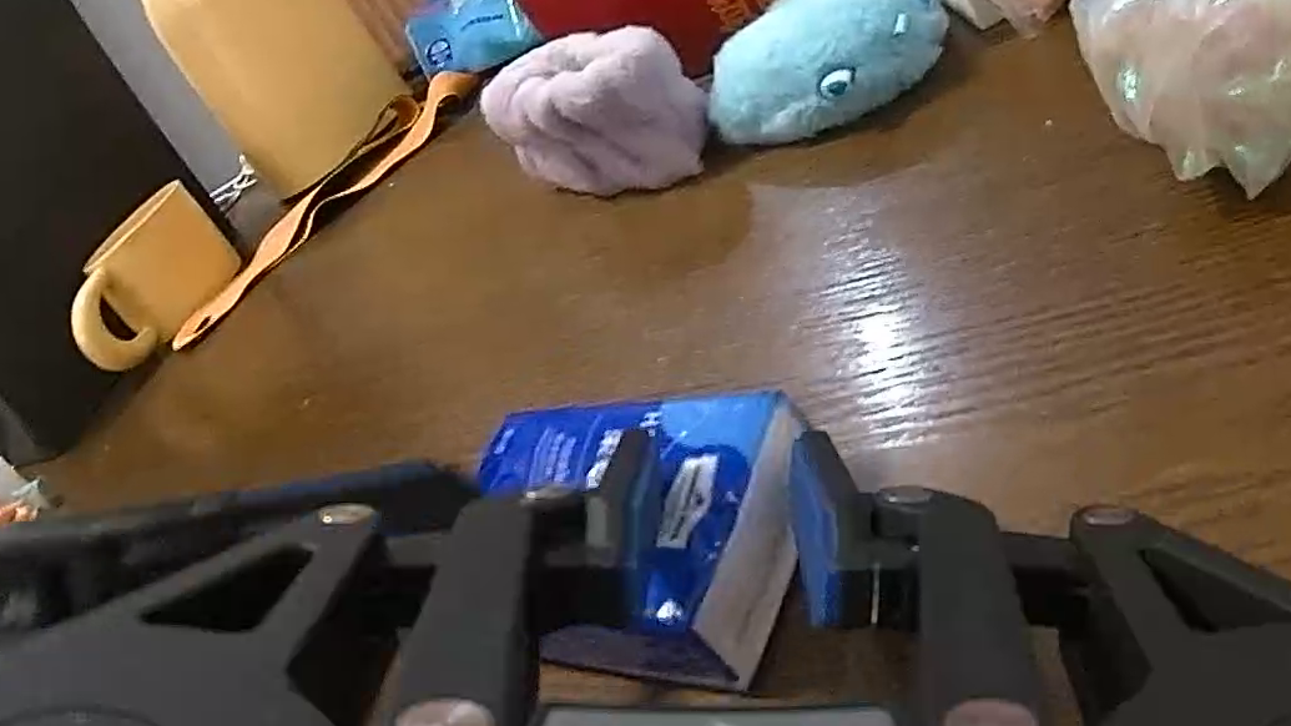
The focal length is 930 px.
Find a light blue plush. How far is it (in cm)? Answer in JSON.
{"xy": [855, 34], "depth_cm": 28.6}
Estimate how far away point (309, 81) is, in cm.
62.5
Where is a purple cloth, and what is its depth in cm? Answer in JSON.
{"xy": [598, 114], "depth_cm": 31.1}
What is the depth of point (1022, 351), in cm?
18.6
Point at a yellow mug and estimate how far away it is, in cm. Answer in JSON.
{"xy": [169, 260], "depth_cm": 53.7}
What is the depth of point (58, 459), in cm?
50.0
